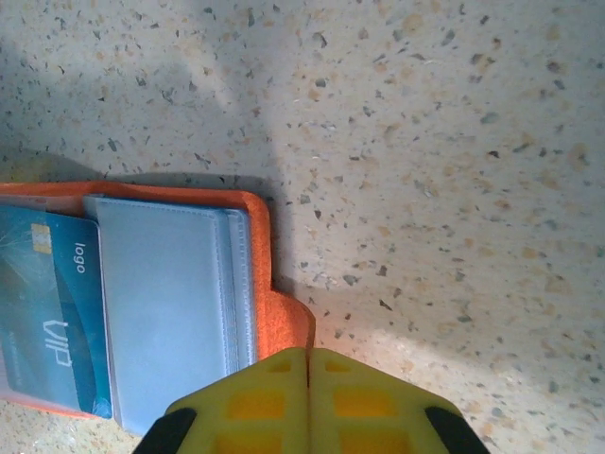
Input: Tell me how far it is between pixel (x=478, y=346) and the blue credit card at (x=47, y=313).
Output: The distance is about 146 millimeters.
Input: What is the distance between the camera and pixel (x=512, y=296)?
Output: It's about 91 millimeters away.
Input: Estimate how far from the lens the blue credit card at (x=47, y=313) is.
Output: It's 136 millimeters away.
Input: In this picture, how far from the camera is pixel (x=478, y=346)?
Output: It's roughly 97 millimeters from the lens.
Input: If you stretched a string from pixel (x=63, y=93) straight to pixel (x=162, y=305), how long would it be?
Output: The distance is about 89 millimeters.
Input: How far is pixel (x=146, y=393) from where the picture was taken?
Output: Depth: 132 millimeters.
